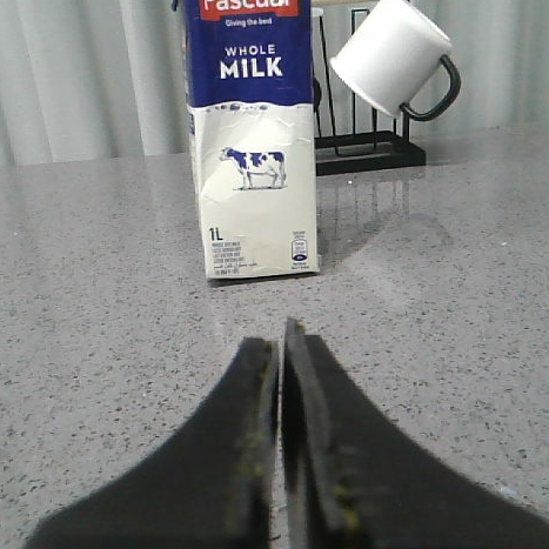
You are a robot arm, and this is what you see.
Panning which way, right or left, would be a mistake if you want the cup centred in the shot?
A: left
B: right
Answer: A
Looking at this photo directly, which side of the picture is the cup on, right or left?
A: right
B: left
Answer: A
